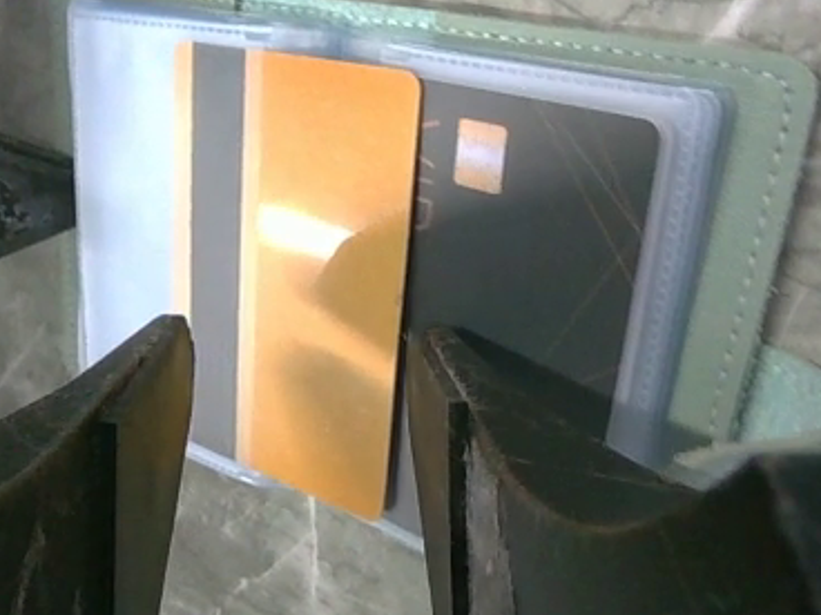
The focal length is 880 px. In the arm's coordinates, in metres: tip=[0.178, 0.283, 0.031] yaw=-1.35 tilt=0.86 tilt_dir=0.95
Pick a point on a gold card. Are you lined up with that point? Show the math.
Gold card: pixel (295, 172)
Spot straight below the gripper: (362, 308)
Error right in the picture ≈ -0.014 m
Error up in the picture ≈ 0.024 m
Picture right, in the arm's axes = (cos(yaw), sin(yaw)) = (cos(-1.35), sin(-1.35)) = (0.219, -0.976)
Picture up, in the arm's axes = (-sin(yaw), cos(yaw)) = (0.976, 0.219)
Move = error right × picture right + error up × picture up = -0.014 × (0.219, -0.976) + 0.024 × (0.976, 0.219) = (0.020, 0.019) m
Target = tip + move = (0.178, 0.283) + (0.020, 0.019) = (0.198, 0.302) m
Distance to move = √(0.020² + 0.019²) = 0.028 m
Lined up (within 0.02 m)? 0.028 ≥ 0.02, so no
